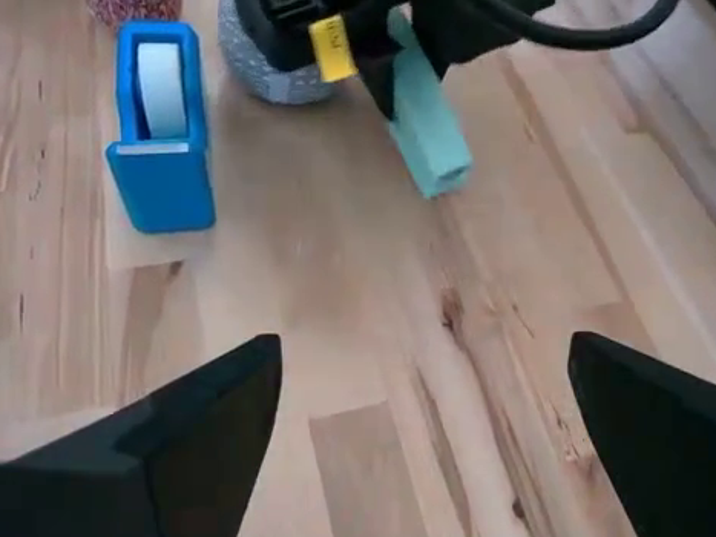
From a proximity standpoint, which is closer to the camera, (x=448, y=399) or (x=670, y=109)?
(x=448, y=399)

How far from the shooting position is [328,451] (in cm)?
25.0

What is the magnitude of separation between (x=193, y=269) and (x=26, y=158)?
4.89 inches

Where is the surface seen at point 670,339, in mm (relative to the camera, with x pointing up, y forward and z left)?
(-47, 312, -205)

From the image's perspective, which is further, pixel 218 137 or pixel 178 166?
pixel 218 137

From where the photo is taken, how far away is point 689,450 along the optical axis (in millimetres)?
69

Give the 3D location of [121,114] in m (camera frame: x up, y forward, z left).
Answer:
(0.082, 0.274, 0.126)

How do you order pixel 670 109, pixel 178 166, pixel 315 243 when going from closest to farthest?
pixel 178 166
pixel 315 243
pixel 670 109

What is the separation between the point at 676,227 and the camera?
1.189ft

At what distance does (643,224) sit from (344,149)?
0.747 ft

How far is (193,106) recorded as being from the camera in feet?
0.935

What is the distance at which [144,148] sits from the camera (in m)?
0.243

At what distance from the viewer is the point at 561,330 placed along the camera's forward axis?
0.996ft

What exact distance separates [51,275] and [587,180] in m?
0.360

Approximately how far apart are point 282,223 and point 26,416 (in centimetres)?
16.2

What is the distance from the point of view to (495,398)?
276 mm

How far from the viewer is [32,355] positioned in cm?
25.3

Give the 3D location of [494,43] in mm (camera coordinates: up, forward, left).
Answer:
(107, 233, -65)

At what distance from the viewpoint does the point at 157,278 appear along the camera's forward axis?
283mm

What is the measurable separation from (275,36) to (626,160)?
0.300 metres

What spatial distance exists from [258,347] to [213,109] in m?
0.293

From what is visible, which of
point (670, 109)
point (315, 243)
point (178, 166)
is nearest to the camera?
point (178, 166)
